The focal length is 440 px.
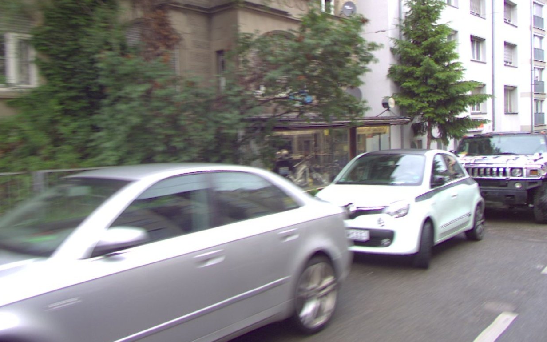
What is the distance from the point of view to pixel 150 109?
7.40m

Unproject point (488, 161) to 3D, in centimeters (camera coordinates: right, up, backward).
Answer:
(456, 22, -1026)

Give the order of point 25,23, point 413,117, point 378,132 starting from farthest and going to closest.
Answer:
1. point 413,117
2. point 378,132
3. point 25,23

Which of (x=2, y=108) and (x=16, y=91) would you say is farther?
(x=2, y=108)

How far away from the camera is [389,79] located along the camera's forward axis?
21487 mm

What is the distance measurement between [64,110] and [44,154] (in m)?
1.11

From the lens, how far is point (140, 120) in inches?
281

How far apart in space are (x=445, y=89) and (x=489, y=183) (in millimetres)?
11016

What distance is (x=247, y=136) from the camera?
9.84 metres

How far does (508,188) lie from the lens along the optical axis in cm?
994

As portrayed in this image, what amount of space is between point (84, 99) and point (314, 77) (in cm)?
512

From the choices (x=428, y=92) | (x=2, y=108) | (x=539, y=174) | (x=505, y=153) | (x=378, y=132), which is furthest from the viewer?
(x=428, y=92)

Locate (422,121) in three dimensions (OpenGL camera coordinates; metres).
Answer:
(7.14, 2.35, -22.64)

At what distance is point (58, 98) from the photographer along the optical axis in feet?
29.5

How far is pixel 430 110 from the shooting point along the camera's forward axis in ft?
67.7

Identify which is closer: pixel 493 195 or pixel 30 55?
pixel 30 55

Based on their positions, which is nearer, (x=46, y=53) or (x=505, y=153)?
(x=46, y=53)

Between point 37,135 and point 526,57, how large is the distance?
4330cm

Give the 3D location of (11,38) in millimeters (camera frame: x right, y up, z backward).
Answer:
(-5558, 2698, -8550)

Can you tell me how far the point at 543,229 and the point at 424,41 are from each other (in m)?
13.7

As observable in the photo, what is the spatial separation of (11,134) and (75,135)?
142cm

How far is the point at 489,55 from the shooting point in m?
30.8

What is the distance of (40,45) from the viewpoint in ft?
28.7
